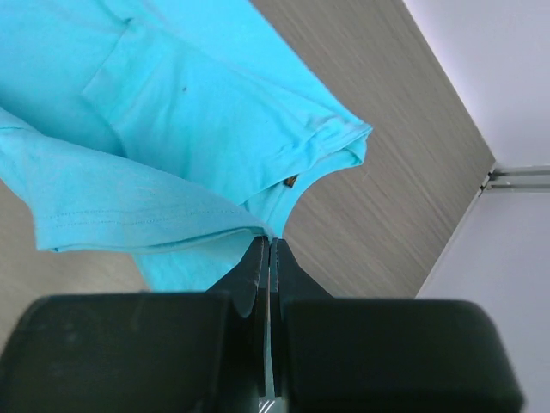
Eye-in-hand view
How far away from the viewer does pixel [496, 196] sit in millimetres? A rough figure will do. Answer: 535 mm.
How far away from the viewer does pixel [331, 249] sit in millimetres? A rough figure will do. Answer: 385 mm.
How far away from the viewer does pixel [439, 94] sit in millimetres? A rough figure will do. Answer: 458 mm.
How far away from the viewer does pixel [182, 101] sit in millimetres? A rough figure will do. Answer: 302 mm.
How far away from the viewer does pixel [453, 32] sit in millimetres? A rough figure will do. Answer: 424 mm.
